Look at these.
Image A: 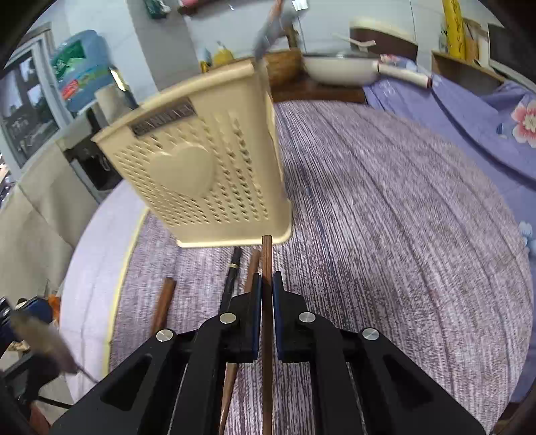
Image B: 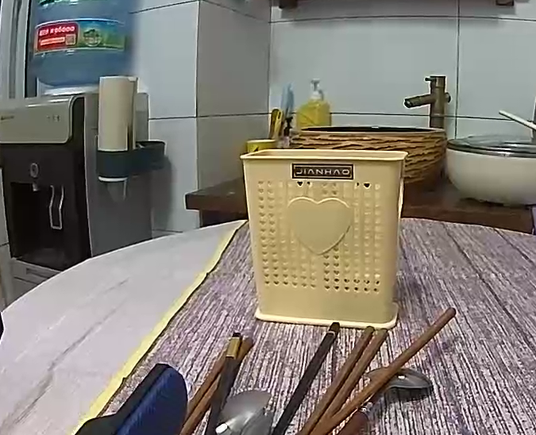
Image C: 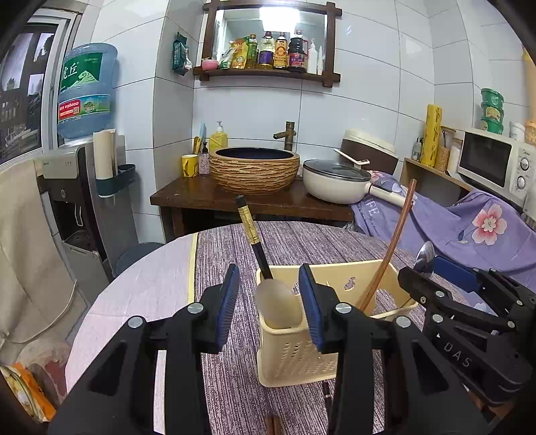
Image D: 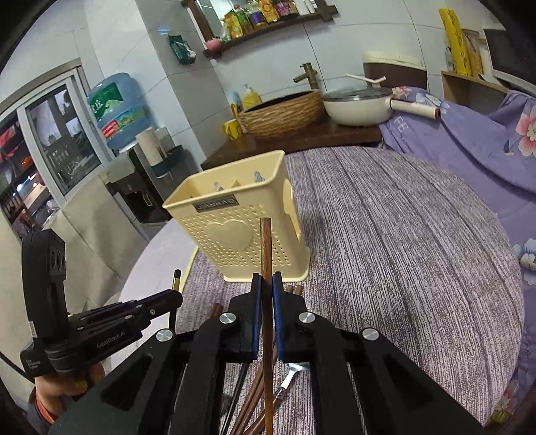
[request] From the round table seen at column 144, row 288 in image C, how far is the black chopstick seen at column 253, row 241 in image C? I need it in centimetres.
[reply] ~28.1 cm.
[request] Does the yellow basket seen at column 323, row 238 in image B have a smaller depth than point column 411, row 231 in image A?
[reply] No.
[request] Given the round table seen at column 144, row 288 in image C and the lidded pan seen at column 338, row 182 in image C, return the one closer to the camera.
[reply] The round table.
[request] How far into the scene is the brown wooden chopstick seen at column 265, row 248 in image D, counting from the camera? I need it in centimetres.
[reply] ~11.6 cm.
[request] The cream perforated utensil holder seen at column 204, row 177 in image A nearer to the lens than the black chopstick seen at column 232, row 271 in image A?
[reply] Yes.
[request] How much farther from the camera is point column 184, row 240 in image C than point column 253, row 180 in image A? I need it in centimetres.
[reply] 32.3 cm.
